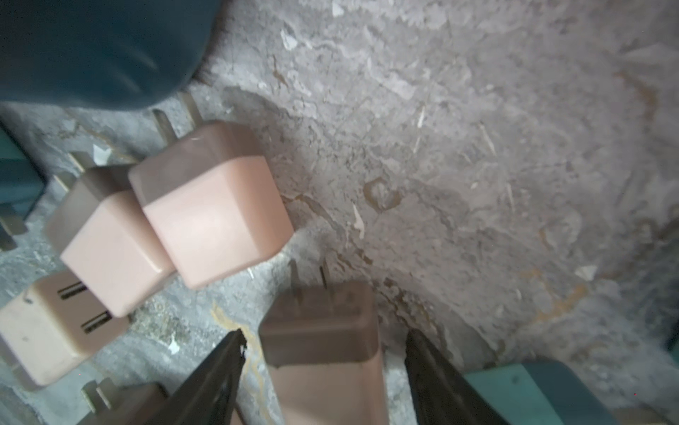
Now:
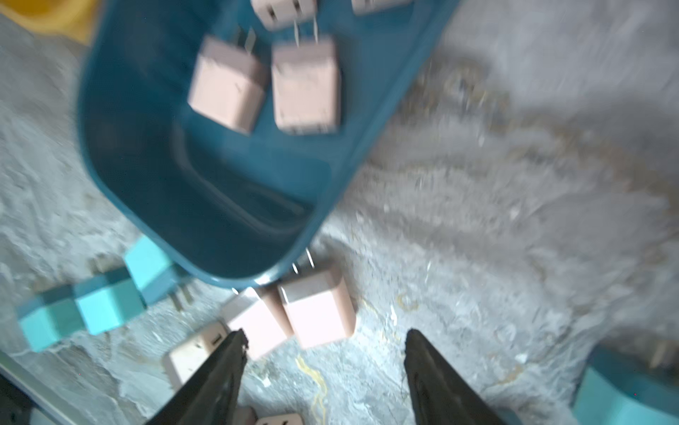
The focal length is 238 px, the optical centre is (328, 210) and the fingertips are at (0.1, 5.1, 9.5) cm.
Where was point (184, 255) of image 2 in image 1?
out of view
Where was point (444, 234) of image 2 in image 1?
[451, 49]
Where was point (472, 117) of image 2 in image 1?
out of view
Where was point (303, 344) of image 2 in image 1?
[190, 277]
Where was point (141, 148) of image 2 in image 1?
out of view
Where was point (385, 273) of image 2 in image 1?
[341, 145]
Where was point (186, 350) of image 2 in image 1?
[13, 310]
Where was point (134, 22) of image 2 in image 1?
out of view
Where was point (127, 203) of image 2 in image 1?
out of view
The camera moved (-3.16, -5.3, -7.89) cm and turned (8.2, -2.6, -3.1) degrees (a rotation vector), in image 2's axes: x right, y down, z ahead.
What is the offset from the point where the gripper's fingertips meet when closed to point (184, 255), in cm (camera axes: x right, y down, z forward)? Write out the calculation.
Same point in image 1: out of view, so can't triangulate
Estimated depth ≈ 13.9 cm
Right of the camera ≈ -8.5 cm
Down from the camera ≈ 2.4 cm
From the fingertips = (right, down, depth) − fingertips = (-8.5, 2.4, 13.9) − (0.1, 5.1, 9.5) = (-8.6, -2.7, 4.4) cm
Between the fingers? no
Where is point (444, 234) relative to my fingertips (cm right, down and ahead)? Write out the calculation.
Same point in image 1: (451, 49)
Lens distortion: small
Without the rotation = (451, 49) rotated by (-8.2, 2.6, 3.1) degrees = (462, 98)
Parallax in y = 98 − 234 = -136 px
Pixels from centre = 98 − 210 = -112 px
Depth = (focal length × move down − pixels from centre × move ahead) / parallax = (238 × (-5.3) − (-112) × (-7.89)) / (-136) = (-1261.4 − 883.68) / (-136) = -2145.08 / (-136) = 15.8 cm
Right of the camera = (x − centre x) × depth / focal length = (444 − 328) × 15.8 / 238 = 7.7 cm
Down from the camera = (y − centre y) × depth / focal length = (234 − 210) × 15.8 / 238 = 1.6 cm
From the fingertips = (right, down, depth) − fingertips = (7.7, 1.6, 15.8) − (0.1, 5.1, 9.5) = (7.6, -3.5, 6.3) cm
Between the fingers? no
